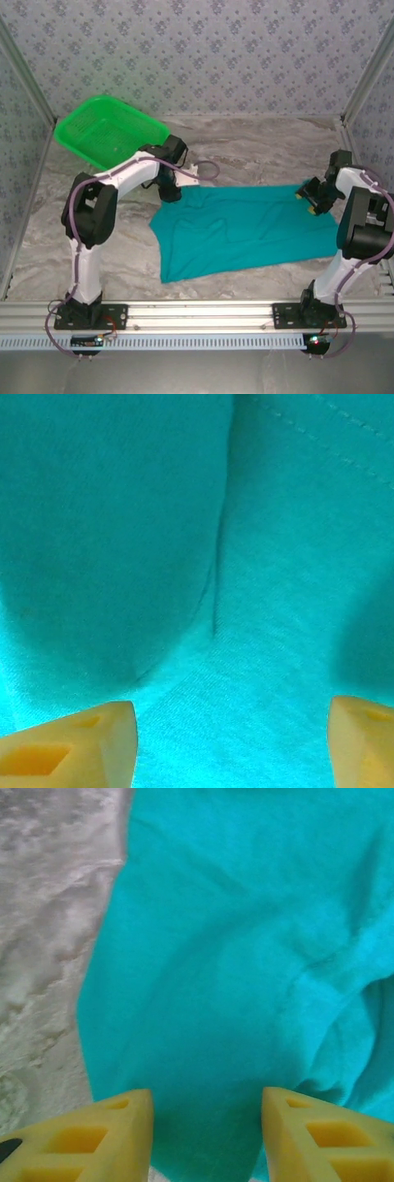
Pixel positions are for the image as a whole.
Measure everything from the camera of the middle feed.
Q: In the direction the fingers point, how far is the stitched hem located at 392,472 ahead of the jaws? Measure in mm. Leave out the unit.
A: 8
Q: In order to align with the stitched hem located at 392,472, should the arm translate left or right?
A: right
